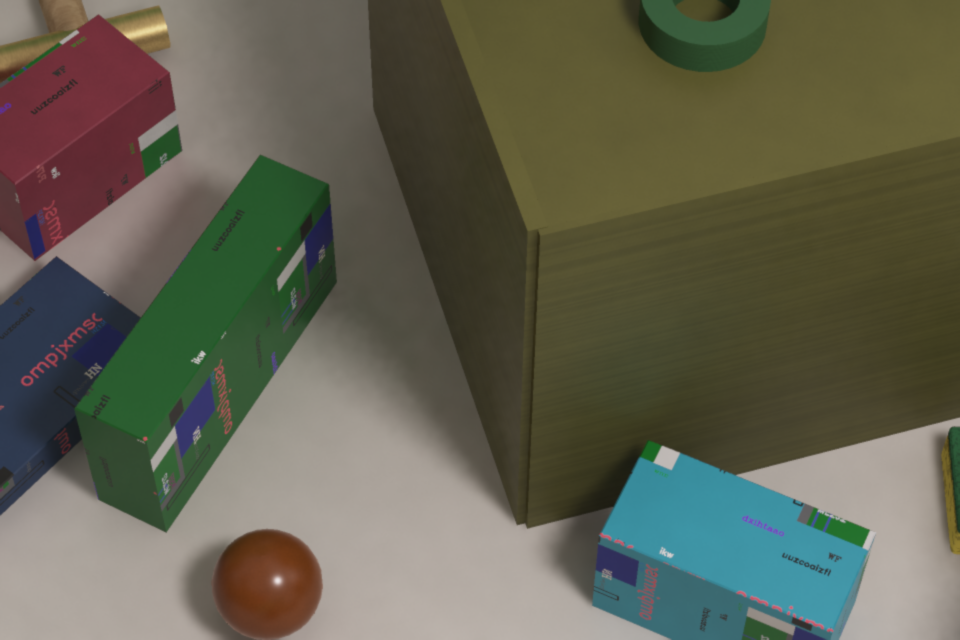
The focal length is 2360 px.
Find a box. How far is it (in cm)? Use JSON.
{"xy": [209, 343], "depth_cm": 121.0}
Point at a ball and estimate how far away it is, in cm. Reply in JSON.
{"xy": [267, 584], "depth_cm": 117.9}
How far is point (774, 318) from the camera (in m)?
1.15
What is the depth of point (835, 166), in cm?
106.0
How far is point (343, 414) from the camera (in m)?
1.30
